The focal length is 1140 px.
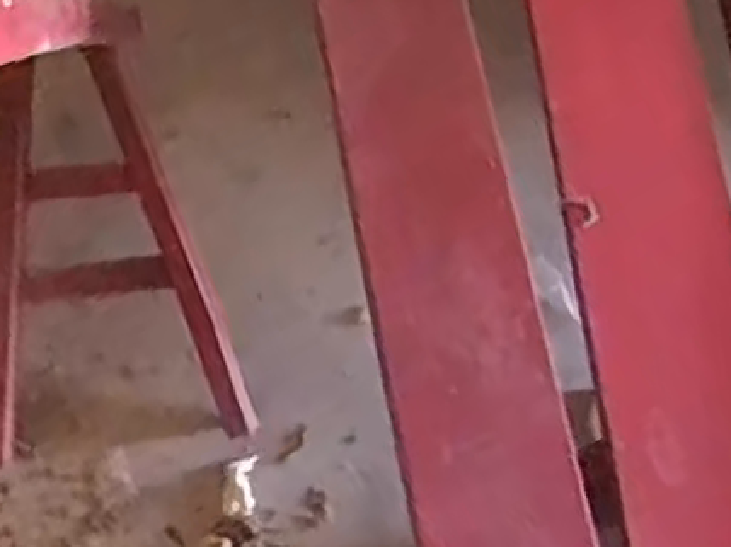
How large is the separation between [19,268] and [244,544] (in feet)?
1.247

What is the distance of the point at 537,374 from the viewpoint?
0.812m

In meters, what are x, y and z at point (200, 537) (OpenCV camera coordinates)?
(-0.180, 0.287, 1.263)

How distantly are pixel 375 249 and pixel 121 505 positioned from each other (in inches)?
22.78

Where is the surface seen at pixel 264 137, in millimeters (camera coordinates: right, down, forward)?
(-123, -168, 1398)

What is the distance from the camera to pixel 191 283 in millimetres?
1200

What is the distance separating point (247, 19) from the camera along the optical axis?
5.038 feet

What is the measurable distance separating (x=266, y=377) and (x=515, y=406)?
57.5 cm

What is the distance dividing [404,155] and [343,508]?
53.3 centimetres

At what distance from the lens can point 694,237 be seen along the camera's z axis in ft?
2.863

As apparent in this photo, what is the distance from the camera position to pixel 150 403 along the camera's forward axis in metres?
1.297

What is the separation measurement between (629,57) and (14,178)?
63.8 cm

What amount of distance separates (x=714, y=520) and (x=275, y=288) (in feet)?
2.183

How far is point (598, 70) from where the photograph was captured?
88.3 centimetres

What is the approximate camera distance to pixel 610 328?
2.817 feet

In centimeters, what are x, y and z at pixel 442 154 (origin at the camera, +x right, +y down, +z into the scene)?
(5.8, -9.0, 85.7)

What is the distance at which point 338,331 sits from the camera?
1.305 meters

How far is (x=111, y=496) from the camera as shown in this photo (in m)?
1.279
